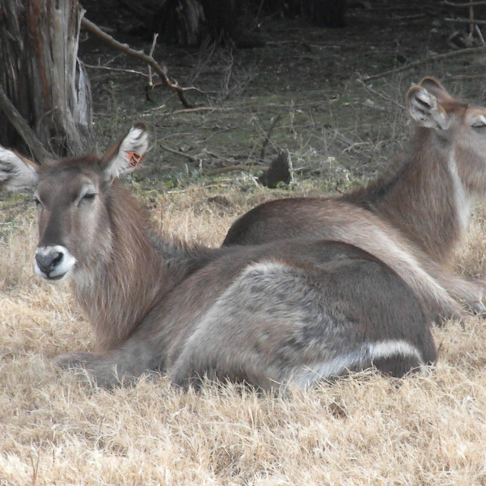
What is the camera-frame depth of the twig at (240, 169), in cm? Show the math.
Edges: (206, 172), (267, 167)
Physical span across the line of sight ≈ 26.1 cm
Apparent span = √((267 − 206)² + (172 − 167)²) = 61 px
Focal length ≈ 4460 px
Depth = focal length × physical span ÷ apparent span = 4460 × 26.1 ÷ 61 = 1908.3 cm
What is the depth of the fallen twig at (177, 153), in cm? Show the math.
Edges: (159, 145), (199, 160)
Physical span across the line of sight ≈ 18.7 cm
Apparent span = √((199 − 159)² + (160 − 145)²) = 43 px
Depth = focal length × physical span ÷ apparent span = 4460 × 18.7 ÷ 43 = 1939.6 cm
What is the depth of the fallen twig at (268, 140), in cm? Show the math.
Edges: (278, 113), (260, 160)
Physical span across the line of sight ≈ 22.1 cm
Apparent span = √((278 − 260)² + (160 − 113)²) = 50 px
Depth = focal length × physical span ÷ apparent span = 4460 × 22.1 ÷ 50 = 1971.3 cm
